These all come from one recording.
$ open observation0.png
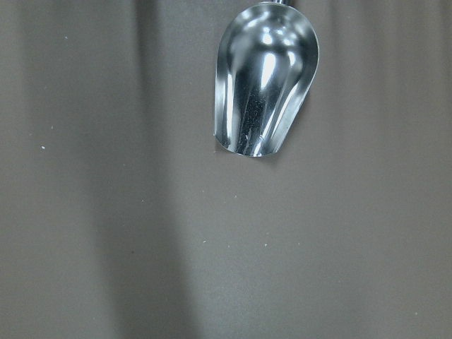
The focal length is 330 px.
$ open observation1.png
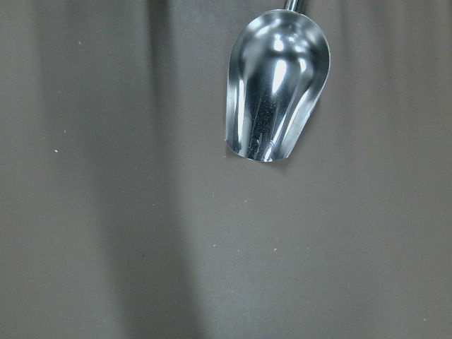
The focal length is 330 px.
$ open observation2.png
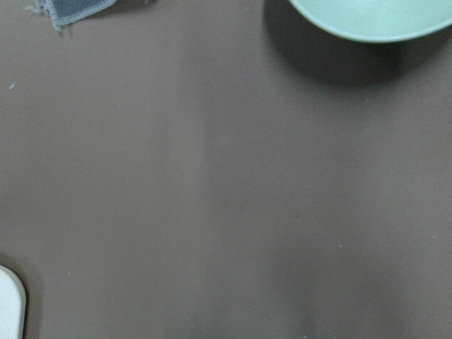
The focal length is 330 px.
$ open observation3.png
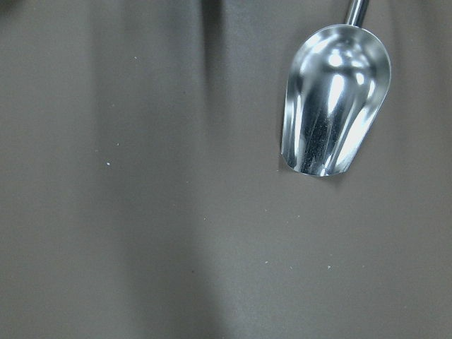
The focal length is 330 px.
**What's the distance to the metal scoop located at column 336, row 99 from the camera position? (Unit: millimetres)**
321 mm

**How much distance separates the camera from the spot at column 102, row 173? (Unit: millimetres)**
350 mm

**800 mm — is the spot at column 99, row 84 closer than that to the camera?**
yes

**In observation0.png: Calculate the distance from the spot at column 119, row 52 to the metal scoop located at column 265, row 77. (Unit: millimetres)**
156 mm

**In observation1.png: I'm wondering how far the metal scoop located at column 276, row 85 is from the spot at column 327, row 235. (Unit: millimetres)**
171 mm

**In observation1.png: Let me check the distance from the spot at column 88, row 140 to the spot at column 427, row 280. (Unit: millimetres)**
405 mm

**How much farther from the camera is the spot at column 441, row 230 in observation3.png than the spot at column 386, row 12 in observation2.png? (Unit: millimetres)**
132 mm

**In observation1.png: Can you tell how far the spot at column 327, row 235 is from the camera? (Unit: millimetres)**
360 mm

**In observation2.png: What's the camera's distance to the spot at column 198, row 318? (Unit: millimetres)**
298 mm

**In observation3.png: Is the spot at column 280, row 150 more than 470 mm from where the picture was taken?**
no

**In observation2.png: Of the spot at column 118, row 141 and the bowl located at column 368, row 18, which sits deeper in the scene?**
the spot at column 118, row 141

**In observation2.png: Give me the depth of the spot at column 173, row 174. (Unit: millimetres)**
286 mm

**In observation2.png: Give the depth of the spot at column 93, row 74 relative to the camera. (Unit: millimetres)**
296 mm

